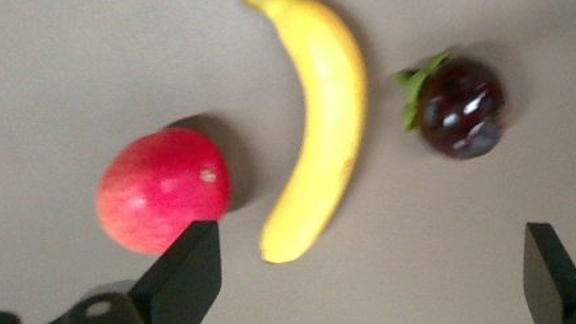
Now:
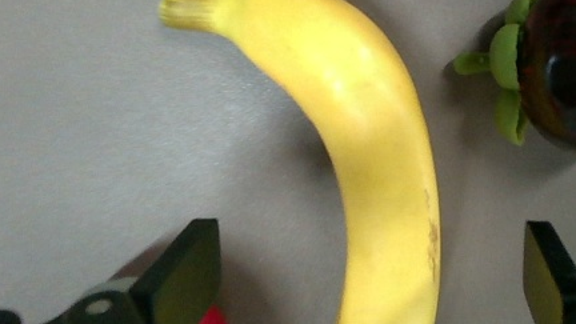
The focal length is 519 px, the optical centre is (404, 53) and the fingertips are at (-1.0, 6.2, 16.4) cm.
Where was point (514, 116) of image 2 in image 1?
[409, 119]
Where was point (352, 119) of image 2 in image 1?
[324, 92]
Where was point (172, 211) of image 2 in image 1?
[215, 99]
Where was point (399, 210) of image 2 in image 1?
[333, 146]
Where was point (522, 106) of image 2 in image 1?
[415, 115]
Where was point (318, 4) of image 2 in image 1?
[327, 26]
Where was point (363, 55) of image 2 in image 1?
[341, 60]
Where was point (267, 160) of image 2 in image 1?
[274, 90]
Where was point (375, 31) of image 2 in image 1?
[354, 48]
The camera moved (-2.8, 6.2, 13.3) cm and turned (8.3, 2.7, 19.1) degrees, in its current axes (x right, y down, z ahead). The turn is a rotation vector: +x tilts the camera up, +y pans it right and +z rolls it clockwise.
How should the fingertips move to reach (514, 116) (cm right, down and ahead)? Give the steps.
In image 1: (409, 119)
Lens distortion: small
Without the rotation = (409, 119) rotated by (-8.3, -2.7, -19.1) degrees = (419, 195)
Shift in x = 419 − 514 = -95 px
Pixels from centre = 419 − 404 = 15 px
Depth = (focal length × move right − pixels from centre × move ahead) ÷ shift = (519 × (-2.8) − 15 × 13.3) ÷ (-95) = (-1453.2 − 199.5) ÷ (-95) = -1652.7 ÷ (-95) = 17.4 cm
Right of the camera = (x − centre x) × depth ÷ focal length = (514 − 404) × 17.4 ÷ 519 = 3.7 cm
Down from the camera = (y − centre y) × depth ÷ focal length = (116 − 53) × 17.4 ÷ 519 = 2.1 cm
Offset = (right, down, depth) − fingertips = (3.7, 2.1, 17.4) − (-1.0, 6.2, 16.4) = (4.7, -4.1, 1.0) cm
Between the fingers? no
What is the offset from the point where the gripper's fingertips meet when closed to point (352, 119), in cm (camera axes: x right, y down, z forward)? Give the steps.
In image 1: (324, 92)
Lens distortion: small
Without the rotation = (324, 92) rotated by (-8.3, -2.7, -19.1) degrees = (327, 197)
Shift in y = 197 − 119 = 78 px
Pixels from centre = 197 − 53 = 144 px
Depth = (focal length × move down − pixels from centre × move ahead) ÷ shift = (519 × 6.2 − 144 × 13.3) ÷ 78 = (3217.8 − 1915.2) ÷ 78 = 1302.6 ÷ 78 = 16.7 cm
Right of the camera = (x − centre x) × depth ÷ focal length = (352 − 404) × 16.7 ÷ 519 = -1.7 cm
Down from the camera = (y − centre y) × depth ÷ focal length = (119 − 53) × 16.7 ÷ 519 = 2.1 cm
Offset = (right, down, depth) − fingertips = (-1.7, 2.1, 16.7) − (-1.0, 6.2, 16.4) = (-0.7, -4.1, 0.3) cm
Between the fingers? no
